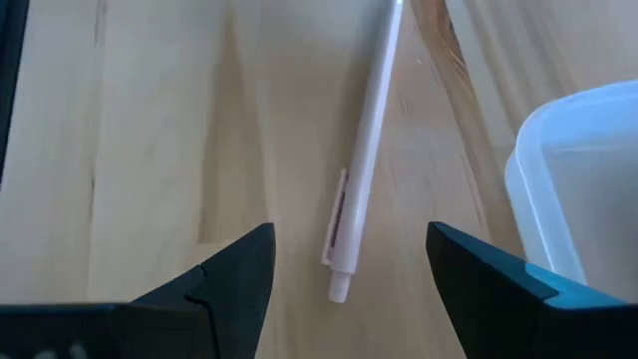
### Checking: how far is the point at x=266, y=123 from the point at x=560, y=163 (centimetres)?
Roughly 12.7cm

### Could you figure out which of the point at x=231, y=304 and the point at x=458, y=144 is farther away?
The point at x=458, y=144

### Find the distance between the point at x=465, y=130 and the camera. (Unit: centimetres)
Roughly 14.0cm

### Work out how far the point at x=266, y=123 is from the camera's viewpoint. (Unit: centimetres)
Roughly 15.5cm

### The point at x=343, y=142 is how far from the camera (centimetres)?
Roughly 14.6cm

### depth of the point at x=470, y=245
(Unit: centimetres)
Roughly 8.6cm

